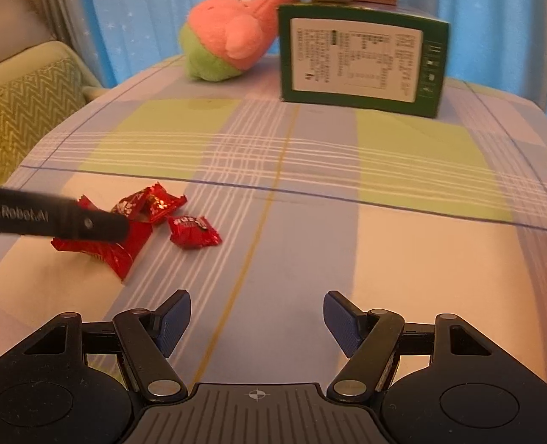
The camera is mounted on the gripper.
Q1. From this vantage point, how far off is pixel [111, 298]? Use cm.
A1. 19.5 cm

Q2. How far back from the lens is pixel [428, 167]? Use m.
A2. 0.283 m

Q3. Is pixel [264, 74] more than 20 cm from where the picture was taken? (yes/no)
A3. yes

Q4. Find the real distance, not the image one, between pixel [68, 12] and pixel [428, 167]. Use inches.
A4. 57.3 in

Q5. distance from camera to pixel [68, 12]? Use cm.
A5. 91.3 cm

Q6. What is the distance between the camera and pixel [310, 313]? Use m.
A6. 0.186 m

